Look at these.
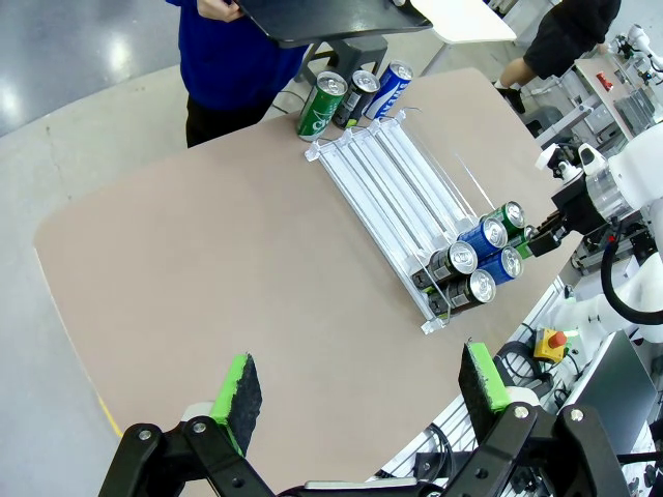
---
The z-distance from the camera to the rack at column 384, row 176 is 69cm.
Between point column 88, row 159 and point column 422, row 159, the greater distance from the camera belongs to point column 88, row 159.
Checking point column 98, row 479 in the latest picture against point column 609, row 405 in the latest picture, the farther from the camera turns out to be point column 98, row 479 in the latest picture.
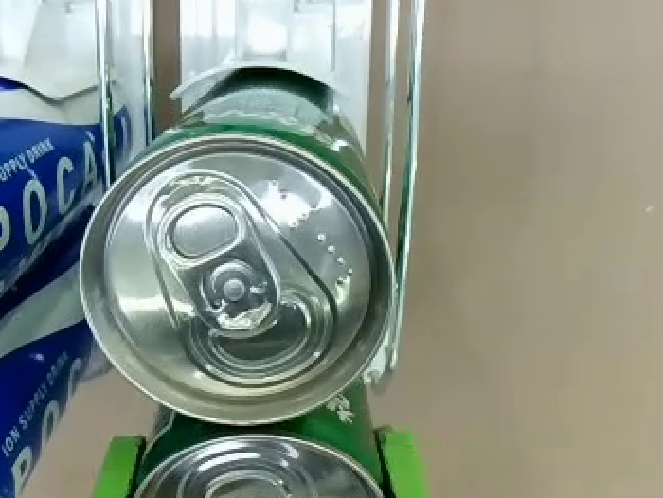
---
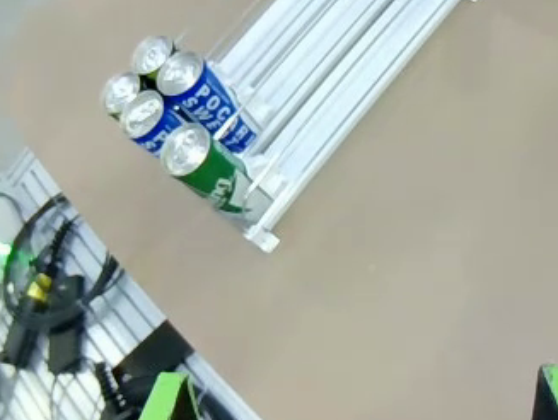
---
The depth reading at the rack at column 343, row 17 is 71cm.
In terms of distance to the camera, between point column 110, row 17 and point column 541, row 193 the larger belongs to point column 110, row 17.
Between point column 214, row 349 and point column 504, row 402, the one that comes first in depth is point column 504, row 402.
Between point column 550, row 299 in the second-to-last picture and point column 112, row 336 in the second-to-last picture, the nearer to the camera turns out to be point column 112, row 336 in the second-to-last picture.
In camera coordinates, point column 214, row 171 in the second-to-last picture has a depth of 10cm.
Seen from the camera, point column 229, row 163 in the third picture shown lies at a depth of 57cm.
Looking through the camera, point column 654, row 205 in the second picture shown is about 25cm away.
